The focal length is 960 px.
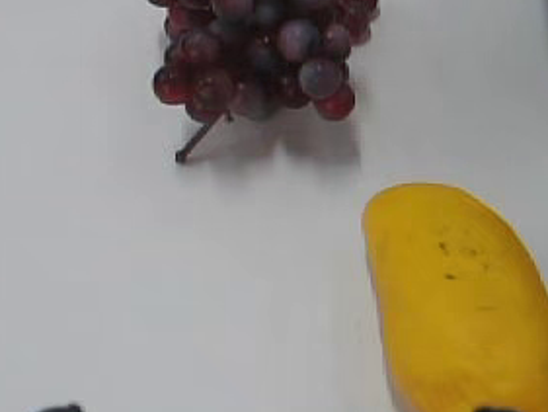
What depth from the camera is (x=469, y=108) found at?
1.493 feet

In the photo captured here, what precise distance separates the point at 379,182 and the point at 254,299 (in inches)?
3.28

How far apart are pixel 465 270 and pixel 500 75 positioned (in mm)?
160

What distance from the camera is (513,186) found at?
1.393ft

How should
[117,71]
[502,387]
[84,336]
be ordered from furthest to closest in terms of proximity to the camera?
[117,71] → [84,336] → [502,387]

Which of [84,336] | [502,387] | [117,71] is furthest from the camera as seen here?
[117,71]

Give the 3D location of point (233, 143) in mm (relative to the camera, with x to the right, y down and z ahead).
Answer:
(-19, -29, 444)

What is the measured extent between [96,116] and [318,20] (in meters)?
0.119

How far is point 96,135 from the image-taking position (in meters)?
0.451

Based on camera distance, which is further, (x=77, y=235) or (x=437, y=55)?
(x=437, y=55)

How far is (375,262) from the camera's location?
1.212 ft

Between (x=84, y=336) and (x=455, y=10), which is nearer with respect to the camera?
(x=84, y=336)

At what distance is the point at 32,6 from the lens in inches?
20.20

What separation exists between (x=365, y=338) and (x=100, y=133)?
0.164m

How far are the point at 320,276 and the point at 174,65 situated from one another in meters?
0.108

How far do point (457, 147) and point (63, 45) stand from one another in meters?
0.206

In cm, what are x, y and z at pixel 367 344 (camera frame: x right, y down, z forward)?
(3.7, 5.4, 37.5)

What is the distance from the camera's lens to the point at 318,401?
359mm

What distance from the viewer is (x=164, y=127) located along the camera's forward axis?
0.452m

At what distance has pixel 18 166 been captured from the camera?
17.31 inches

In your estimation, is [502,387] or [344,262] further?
[344,262]

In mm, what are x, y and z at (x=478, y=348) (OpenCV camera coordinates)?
(68, 48, 321)

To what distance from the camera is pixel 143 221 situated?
1.367 feet
